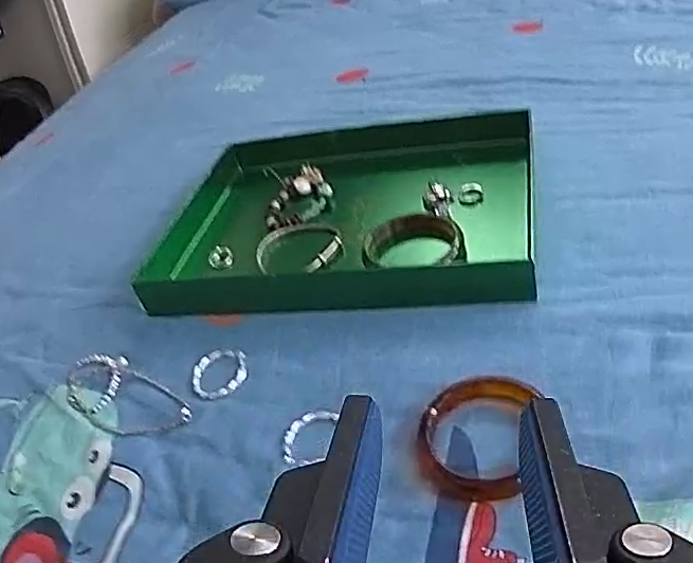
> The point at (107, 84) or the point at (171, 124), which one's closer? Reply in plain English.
The point at (171, 124), by the look of it.
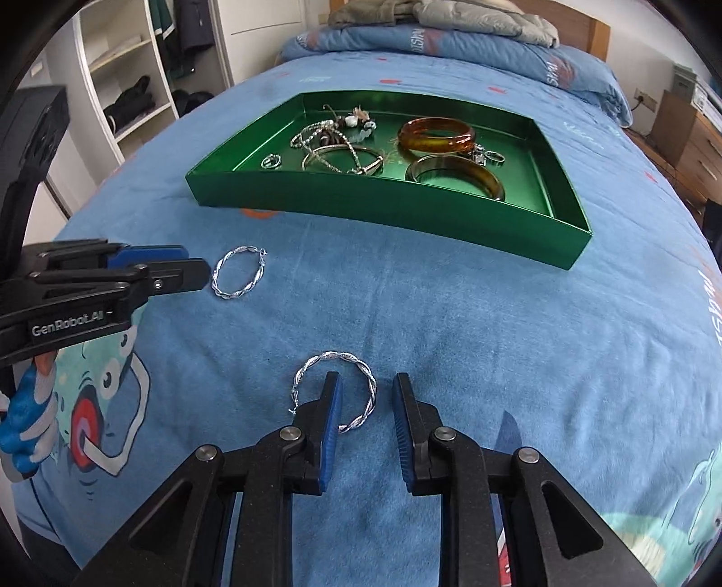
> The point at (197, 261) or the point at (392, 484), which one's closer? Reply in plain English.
The point at (392, 484), by the look of it.
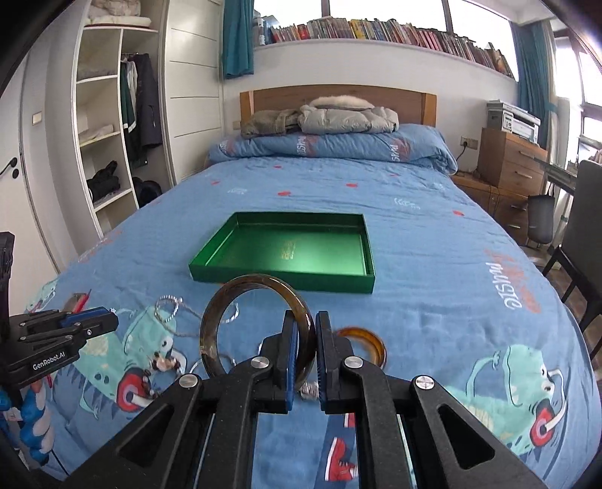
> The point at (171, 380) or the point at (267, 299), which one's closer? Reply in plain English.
The point at (171, 380), by the look of it.
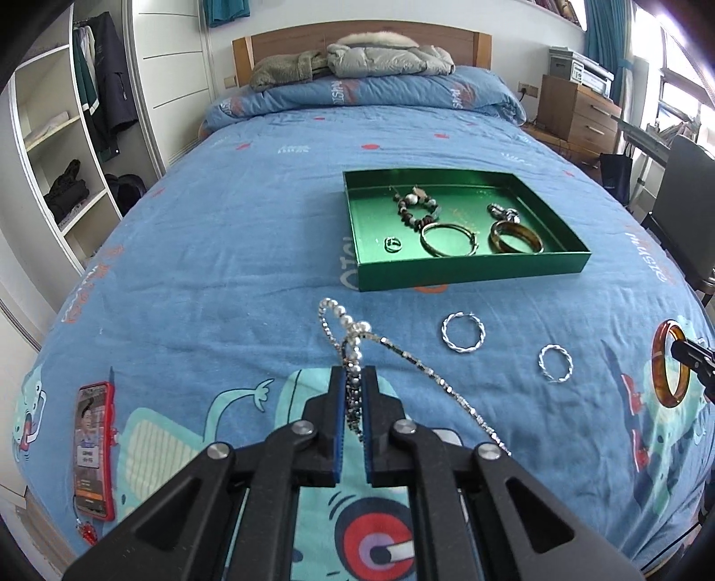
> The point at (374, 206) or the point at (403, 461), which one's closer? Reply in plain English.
The point at (403, 461), by the look of it.
